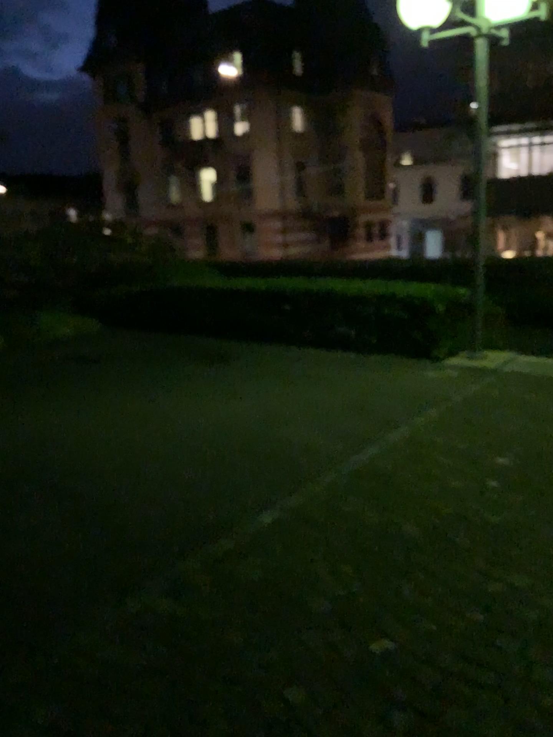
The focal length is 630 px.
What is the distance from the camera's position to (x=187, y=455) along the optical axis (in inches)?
166

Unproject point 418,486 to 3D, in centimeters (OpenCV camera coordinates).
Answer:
(81, 72, 355)

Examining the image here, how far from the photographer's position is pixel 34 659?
2.24 m

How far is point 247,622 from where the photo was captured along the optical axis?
241cm

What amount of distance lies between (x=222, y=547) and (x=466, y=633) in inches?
46.3

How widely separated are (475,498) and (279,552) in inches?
46.2

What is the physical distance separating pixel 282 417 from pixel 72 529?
2.09 metres

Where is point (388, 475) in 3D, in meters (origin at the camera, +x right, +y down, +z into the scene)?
(0.68, 0.68, 3.72)

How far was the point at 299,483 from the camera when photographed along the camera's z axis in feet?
12.0

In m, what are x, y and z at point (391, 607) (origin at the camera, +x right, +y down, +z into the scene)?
(0.46, 0.97, 2.46)

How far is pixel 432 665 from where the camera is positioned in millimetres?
2135

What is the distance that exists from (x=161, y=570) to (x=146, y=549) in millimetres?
204

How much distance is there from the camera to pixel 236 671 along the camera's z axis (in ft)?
7.03

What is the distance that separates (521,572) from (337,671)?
1.00m

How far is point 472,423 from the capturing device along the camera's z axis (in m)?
4.60

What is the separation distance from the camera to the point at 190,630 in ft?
7.78

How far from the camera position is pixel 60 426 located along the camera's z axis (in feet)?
16.2
